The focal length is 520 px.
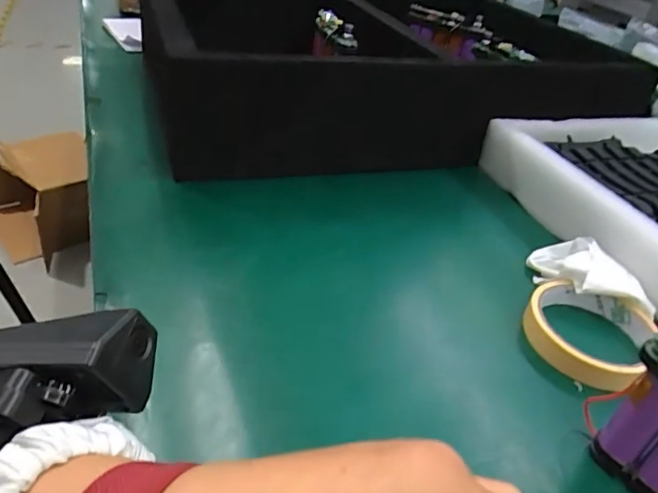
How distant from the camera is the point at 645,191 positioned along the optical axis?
49.2cm

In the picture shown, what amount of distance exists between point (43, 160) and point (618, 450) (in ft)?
4.65

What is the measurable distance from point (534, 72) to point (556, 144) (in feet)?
0.26

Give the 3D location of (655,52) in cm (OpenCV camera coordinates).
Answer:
(44.1, -26.2, 71.2)

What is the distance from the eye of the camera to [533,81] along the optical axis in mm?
552

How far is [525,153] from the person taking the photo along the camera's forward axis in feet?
1.75

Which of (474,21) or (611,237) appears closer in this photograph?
(611,237)

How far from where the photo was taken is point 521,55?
61.8cm

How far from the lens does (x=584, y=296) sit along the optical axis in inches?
15.97

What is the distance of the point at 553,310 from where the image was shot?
0.42 meters

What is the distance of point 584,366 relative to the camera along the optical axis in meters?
0.35

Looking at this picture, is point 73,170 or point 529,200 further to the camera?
point 73,170

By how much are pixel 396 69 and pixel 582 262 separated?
24.3 cm

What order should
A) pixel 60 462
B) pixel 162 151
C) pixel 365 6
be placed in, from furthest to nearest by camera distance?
pixel 365 6
pixel 162 151
pixel 60 462

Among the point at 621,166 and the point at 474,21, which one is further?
the point at 474,21

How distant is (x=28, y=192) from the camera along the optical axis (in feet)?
5.03

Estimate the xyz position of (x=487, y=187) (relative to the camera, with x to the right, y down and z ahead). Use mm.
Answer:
(165, -61, 548)

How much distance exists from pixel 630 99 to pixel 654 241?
0.29 meters

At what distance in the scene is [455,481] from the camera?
0.13 meters

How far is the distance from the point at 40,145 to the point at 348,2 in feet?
3.48

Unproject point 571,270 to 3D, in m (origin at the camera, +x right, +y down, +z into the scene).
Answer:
(0.183, 0.018, 0.401)

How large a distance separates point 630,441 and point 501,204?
28.3 centimetres

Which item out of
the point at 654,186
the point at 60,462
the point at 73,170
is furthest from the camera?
the point at 73,170
